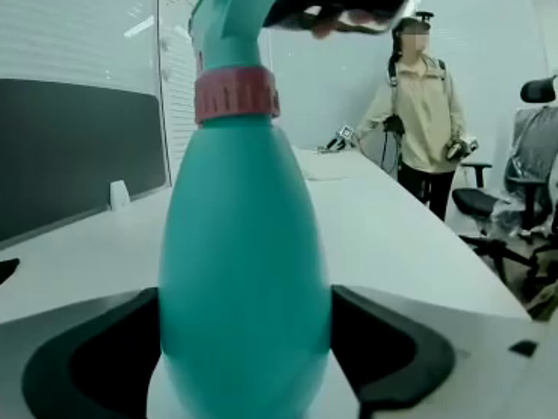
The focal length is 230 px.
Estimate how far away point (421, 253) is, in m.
0.201
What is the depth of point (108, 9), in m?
0.401
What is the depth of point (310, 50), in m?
1.590
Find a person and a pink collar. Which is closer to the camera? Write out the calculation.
Person: pixel (422, 112), depth: about 106.7 cm
Pink collar: pixel (236, 93), depth: about 6.7 cm
Comparison: 6.7 < 106.7
Answer: pink collar
